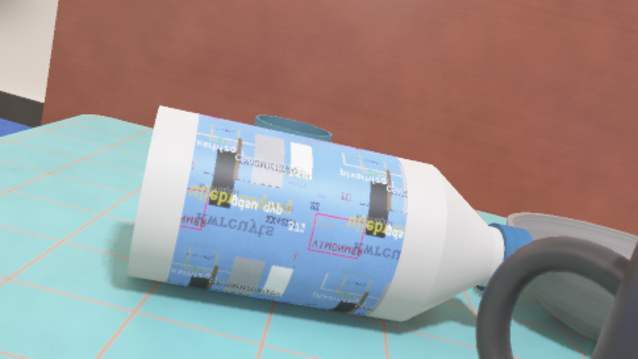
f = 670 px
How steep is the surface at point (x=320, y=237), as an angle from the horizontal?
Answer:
82°
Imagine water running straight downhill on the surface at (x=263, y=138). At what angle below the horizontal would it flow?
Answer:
17°
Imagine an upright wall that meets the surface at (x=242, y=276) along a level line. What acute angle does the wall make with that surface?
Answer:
31°
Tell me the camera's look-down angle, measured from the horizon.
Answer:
12°
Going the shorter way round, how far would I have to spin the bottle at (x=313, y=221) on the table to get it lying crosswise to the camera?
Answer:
10°
